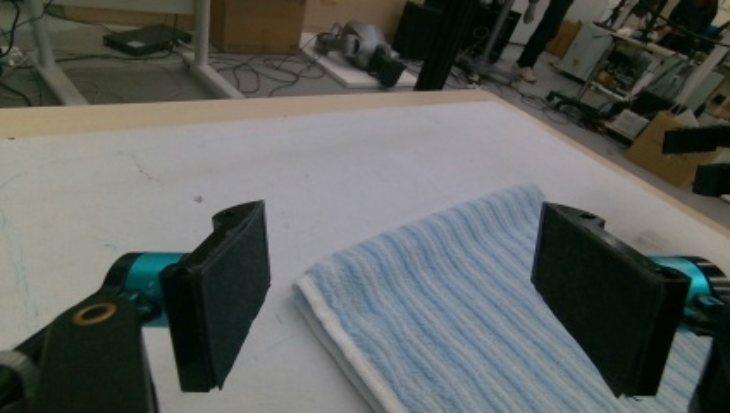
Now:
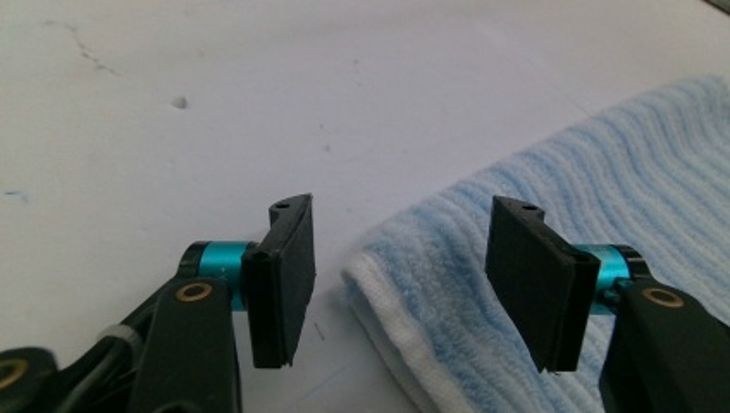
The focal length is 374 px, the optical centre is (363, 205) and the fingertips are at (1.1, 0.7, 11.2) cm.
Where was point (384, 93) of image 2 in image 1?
[324, 194]
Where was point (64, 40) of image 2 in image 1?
[128, 163]
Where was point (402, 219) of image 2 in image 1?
[327, 258]
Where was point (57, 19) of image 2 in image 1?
[124, 151]
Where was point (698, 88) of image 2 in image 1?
[520, 191]
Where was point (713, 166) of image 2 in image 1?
[529, 237]
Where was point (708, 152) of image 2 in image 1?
[528, 229]
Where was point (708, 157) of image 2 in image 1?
[527, 232]
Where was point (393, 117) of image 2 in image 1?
[328, 208]
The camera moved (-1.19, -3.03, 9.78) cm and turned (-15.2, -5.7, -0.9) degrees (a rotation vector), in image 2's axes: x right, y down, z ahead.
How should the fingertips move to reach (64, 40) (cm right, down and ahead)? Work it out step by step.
In image 1: (128, 163)
Lens distortion: small
With the camera's turn undone = (128, 163) rotated by (15.2, 5.7, 0.9) degrees = (165, 59)
Shift in x = 165 - 64 = 101 px
Pixels from centre = 165 - 363 = -198 px
Depth = (focal length * move right - pixels from centre * move ahead) / shift = (374 * (-1.19) - (-198) * 9.78) / 101 = (-445.06 - (-1936.44)) / 101 = 1491.38 / 101 = 14.8 cm
Right of the camera = (x - centre x) * depth / focal length = (64 - 363) * 14.8 / 374 = -11.8 cm
Down from the camera = (y - centre y) * depth / focal length = (40 - 205) * 14.8 / 374 = -6.5 cm
From the fingertips = (right, down, depth) - fingertips = (-11.8, -6.5, 14.8) - (1.1, 0.7, 11.2) = (-12.9, -7.2, 3.6) cm
If I closed now, would that point be between the fingertips? no
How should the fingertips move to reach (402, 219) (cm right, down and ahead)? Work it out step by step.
In image 1: (327, 258)
Lens distortion: small
With the camera's turn undone = (327, 258) rotated by (15.2, 5.7, 0.9) degrees = (365, 158)
Shift in y = 158 - 219 = -61 px
Pixels from centre = 158 - 205 = -47 px
Depth = (focal length * move down - pixels from centre * move ahead) / shift = (374 * (-3.03) - (-47) * 9.78) / (-61) = (-1133.22 - (-459.66)) / (-61) = -673.56 / (-61) = 11.0 cm
Right of the camera = (x - centre x) * depth / focal length = (402 - 363) * 11.0 / 374 = 1.1 cm
Down from the camera = (y - centre y) * depth / focal length = (219 - 205) * 11.0 / 374 = 0.4 cm
From the fingertips = (right, down, depth) - fingertips = (1.1, 0.4, 11.0) - (1.1, 0.7, 11.2) = (0.0, -0.3, -0.2) cm
If I closed now, would that point be between the fingertips? yes
